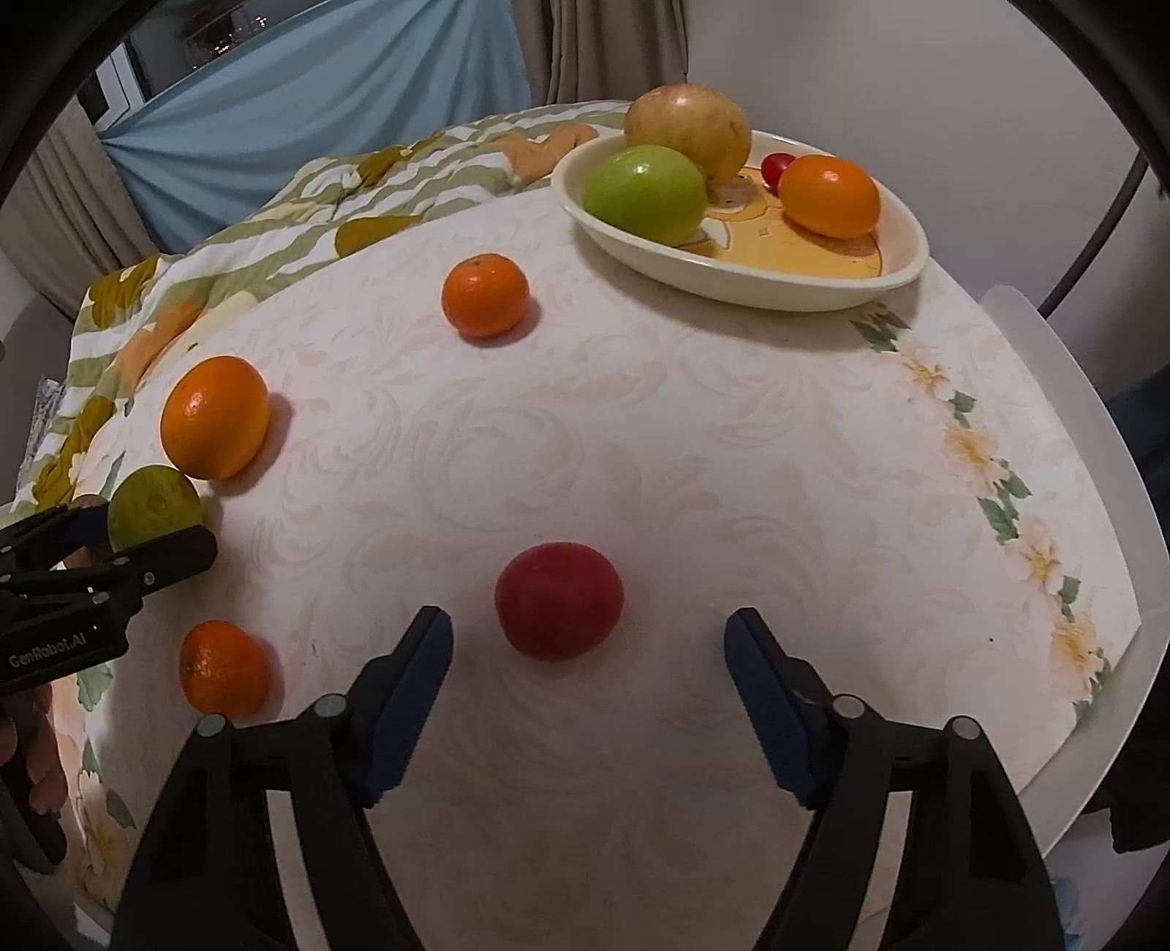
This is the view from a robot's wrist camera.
how far is it the green apple at (646, 192) to the white patterned cloth at (659, 454)
Measure in cm. Tell me briefly.
Answer:
They're about 11.2 centimeters apart.
Looking at the picture, what's the actual width of the red fruit at (560, 600)? Measure in cm. Tell me briefly.
Answer:
roughly 3.3 centimeters
what is distance between the yellowish apple at (689, 129) and the mandarin at (485, 295)
Measure in cm. Tell me briefly.
Answer:
I'd say 14.2 centimeters.
